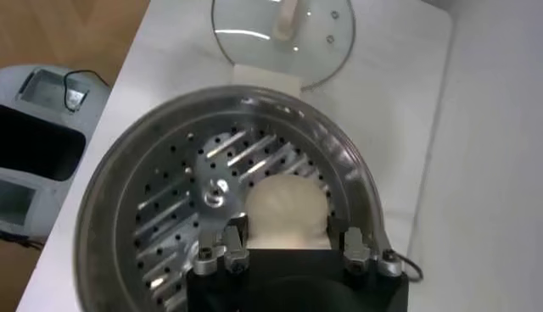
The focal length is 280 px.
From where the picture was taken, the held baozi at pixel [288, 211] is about 22.9 cm away.
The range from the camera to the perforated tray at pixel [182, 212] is 33.1 cm.
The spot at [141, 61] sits 50.6 cm from the camera.
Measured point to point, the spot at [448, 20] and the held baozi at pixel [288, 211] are 64.6 cm apart.
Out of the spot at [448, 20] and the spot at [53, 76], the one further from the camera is the spot at [53, 76].
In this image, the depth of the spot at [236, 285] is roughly 13.8 cm.
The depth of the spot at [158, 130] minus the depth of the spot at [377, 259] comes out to 15.1 cm.
